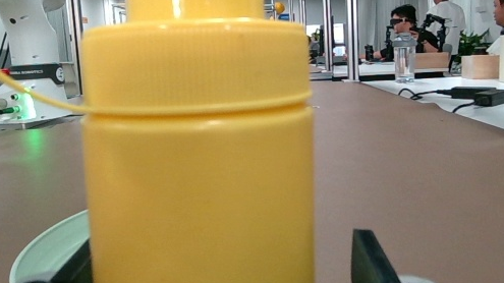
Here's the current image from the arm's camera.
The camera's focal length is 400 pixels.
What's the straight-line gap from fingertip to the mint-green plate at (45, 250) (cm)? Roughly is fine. about 20 cm
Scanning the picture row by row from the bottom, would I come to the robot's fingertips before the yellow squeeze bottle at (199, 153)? yes
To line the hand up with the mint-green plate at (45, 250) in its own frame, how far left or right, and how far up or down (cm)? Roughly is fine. left: 15 cm; down: 7 cm
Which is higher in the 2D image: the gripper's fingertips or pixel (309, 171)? pixel (309, 171)
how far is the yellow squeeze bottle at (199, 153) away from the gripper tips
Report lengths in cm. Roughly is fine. about 9 cm
